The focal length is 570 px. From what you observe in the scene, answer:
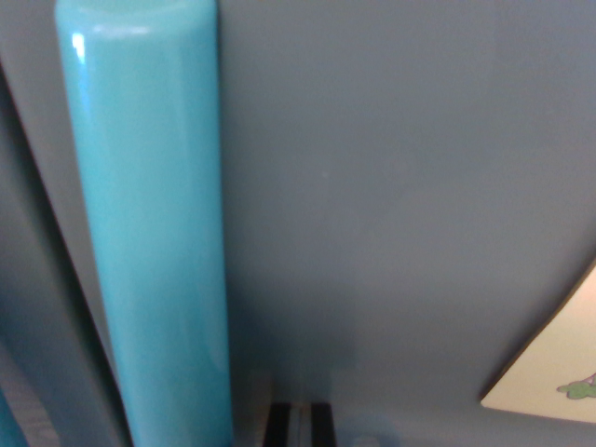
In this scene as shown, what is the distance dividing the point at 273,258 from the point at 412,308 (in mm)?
32

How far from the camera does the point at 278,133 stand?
9.7 cm

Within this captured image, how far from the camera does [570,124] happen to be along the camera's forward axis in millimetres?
93

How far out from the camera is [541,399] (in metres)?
0.140

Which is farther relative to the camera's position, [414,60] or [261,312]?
[261,312]

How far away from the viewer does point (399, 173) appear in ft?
0.331

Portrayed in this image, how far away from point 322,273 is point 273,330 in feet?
0.071

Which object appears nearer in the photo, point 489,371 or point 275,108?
point 275,108

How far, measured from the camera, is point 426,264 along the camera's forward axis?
11.4 centimetres

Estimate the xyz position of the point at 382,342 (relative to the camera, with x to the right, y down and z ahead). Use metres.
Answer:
(0.018, 0.026, 0.130)

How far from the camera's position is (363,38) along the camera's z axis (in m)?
0.086

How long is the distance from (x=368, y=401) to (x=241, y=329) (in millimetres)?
40

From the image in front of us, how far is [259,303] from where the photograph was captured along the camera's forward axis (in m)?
0.124

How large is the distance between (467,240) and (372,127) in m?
0.032

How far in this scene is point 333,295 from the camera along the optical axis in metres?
0.122

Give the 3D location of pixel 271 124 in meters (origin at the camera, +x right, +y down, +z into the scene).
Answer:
(-0.005, -0.018, 0.096)

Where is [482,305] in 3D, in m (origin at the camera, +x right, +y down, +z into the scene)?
(0.038, 0.016, 0.121)

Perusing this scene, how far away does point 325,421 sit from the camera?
0.133 meters

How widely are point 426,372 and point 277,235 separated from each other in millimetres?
54

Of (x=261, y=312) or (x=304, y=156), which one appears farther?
(x=261, y=312)
